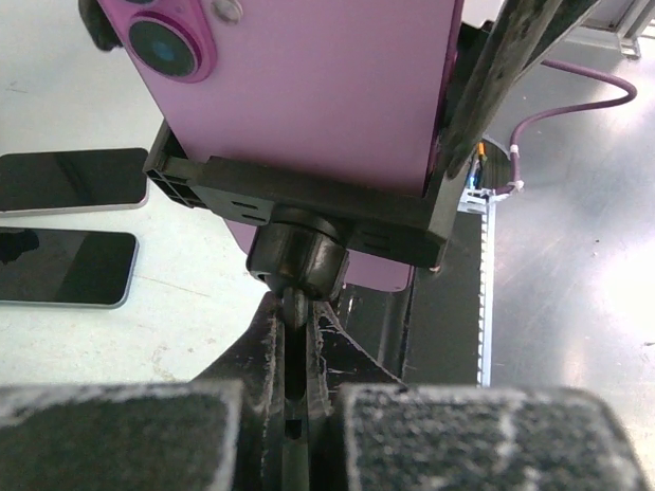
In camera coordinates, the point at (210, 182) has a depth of 4.8 inches.
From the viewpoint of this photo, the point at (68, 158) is 17.1 inches away.
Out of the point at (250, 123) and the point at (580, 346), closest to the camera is the point at (250, 123).
